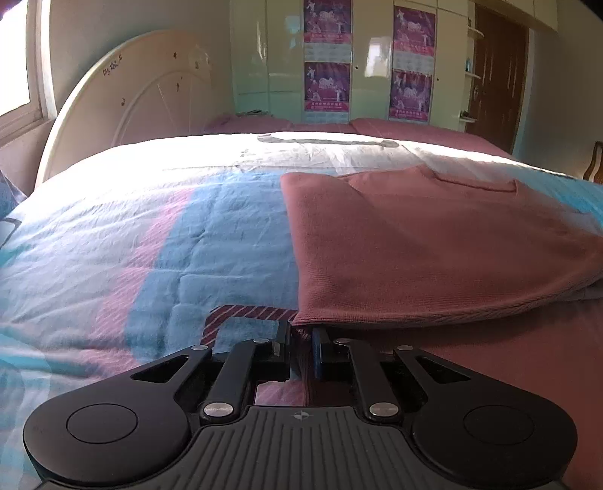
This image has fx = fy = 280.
(1) Depth to the spot at pixel (322, 114), please.
[1] 2141 mm
[2] 1034 mm
[3] 1488 mm
Solution: [1]
(2) What's the distance to the spot at pixel (445, 332) from the camera position?
[1] 146 mm
[2] 74 mm
[3] 573 mm
[4] 289 mm
Solution: [1]
(3) How much is the distance from the spot at pixel (239, 258) to the spot at pixel (174, 73)?
[1] 1340 mm
[2] 2314 mm
[3] 776 mm
Solution: [1]
(4) Between the spot at pixel (83, 377) and the spot at pixel (322, 114), how far is it?
[1] 2439 mm
[2] 1643 mm
Solution: [1]
